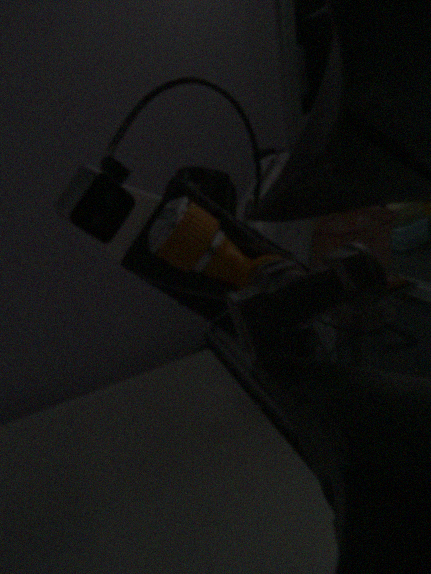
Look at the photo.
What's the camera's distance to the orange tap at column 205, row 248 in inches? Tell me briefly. About 8 in from the camera.
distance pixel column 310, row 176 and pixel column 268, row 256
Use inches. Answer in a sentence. I'd say 4 in.
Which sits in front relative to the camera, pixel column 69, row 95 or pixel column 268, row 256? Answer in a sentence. It's pixel column 268, row 256.
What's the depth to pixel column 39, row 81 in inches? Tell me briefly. 24 in or so.
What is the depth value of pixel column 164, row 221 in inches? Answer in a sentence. The depth is 8 in.
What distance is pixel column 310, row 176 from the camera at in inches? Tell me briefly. 3 in, roughly.
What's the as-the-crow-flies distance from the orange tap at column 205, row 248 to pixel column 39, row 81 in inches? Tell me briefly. Roughly 24 in.
